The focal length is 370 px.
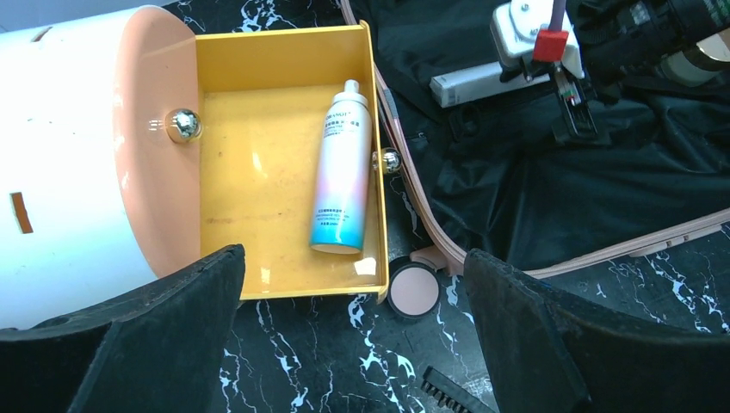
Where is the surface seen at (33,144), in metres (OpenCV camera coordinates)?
(-0.169, -0.034, 0.191)

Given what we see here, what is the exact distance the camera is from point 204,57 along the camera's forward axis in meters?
0.324

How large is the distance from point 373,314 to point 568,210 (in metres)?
0.234

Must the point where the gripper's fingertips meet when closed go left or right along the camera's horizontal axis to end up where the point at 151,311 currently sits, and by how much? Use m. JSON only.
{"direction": "left", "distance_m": 0.045}

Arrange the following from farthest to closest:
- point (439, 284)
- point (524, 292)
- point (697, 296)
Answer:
1. point (697, 296)
2. point (439, 284)
3. point (524, 292)

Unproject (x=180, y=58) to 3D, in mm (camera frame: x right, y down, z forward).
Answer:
(-129, -109, 267)

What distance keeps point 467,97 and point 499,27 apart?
17.1 centimetres

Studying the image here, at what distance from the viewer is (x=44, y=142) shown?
0.628 feet

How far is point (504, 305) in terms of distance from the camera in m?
0.110

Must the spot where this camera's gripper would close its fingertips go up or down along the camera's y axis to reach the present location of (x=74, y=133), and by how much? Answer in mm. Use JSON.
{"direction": "up", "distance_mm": 58}

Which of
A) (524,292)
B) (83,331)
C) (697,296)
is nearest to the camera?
(83,331)

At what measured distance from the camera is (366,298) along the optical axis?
407mm

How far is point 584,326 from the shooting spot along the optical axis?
73 millimetres

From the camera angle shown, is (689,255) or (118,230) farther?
(689,255)

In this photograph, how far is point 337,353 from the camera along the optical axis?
39.3cm

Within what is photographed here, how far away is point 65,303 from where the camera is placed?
20.3 cm

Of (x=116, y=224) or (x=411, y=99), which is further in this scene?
(x=411, y=99)

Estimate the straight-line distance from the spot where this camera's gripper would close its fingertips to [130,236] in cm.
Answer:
12.4

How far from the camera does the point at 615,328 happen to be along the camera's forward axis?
0.069 meters

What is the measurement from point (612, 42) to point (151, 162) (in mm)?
338

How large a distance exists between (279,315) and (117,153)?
0.261m

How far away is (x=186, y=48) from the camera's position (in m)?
0.279

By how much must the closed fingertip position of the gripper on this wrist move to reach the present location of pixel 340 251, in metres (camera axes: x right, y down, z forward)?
(-0.012, 0.016, 0.154)

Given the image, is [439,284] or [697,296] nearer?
[439,284]

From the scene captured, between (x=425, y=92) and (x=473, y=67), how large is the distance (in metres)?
0.064

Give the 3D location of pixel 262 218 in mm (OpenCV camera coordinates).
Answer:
(-86, 8, 333)

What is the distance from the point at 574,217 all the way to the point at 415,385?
0.787 feet
